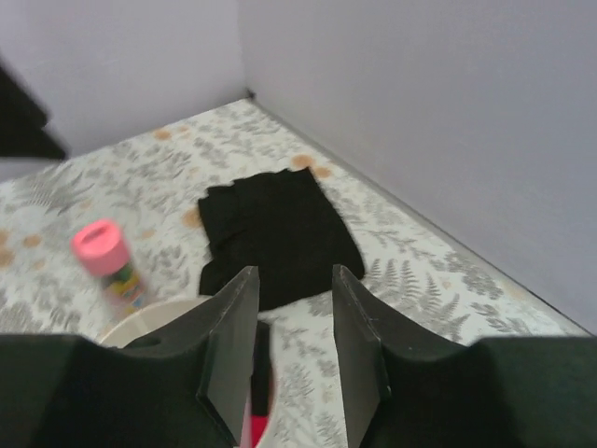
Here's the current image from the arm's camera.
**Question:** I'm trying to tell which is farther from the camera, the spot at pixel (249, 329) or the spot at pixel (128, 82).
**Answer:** spot at pixel (128, 82)

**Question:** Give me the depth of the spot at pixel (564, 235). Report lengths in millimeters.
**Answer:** 404

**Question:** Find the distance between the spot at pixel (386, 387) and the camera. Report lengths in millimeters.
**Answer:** 58

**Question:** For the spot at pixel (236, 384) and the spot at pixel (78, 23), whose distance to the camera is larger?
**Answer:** spot at pixel (78, 23)

